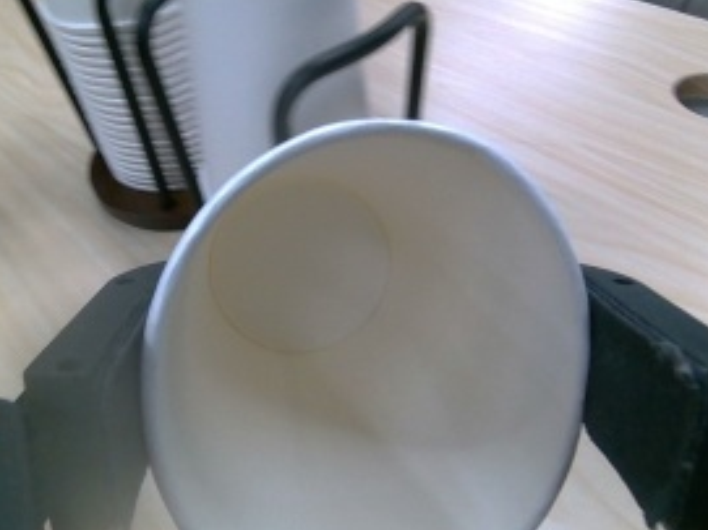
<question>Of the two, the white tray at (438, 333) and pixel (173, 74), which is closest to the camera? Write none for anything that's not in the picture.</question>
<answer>none</answer>
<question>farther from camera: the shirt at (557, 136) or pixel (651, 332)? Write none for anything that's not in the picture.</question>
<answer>none</answer>
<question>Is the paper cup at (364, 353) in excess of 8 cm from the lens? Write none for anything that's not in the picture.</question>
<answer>Yep</answer>
